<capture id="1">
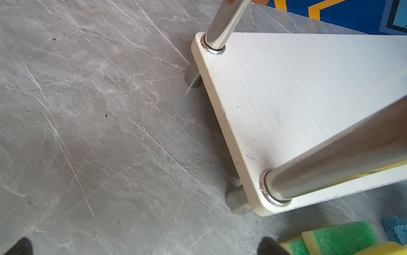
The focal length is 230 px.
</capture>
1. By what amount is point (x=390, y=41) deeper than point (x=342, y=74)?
~9.8 cm
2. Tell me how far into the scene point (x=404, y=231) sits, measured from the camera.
~32.5 cm
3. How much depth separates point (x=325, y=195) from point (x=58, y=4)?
~5.2 cm
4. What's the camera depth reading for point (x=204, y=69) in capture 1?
~26.6 cm
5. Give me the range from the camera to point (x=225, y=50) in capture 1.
~28.6 cm
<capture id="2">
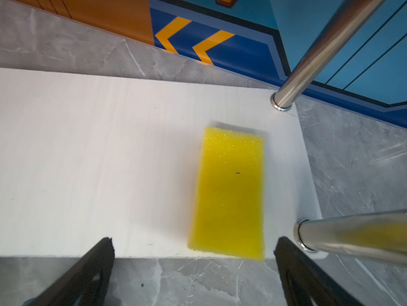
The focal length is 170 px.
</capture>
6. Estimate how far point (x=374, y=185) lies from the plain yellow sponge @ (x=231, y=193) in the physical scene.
~28.0 cm
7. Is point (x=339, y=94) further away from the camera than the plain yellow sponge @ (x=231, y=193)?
Yes
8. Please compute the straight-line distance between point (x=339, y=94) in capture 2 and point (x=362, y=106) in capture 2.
~5.5 cm
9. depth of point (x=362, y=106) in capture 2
~35.5 cm
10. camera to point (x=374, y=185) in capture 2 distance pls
~29.0 cm
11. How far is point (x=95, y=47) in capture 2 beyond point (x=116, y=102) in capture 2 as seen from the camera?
~11.3 cm
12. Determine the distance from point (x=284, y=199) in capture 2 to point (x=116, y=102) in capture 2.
~22.7 cm
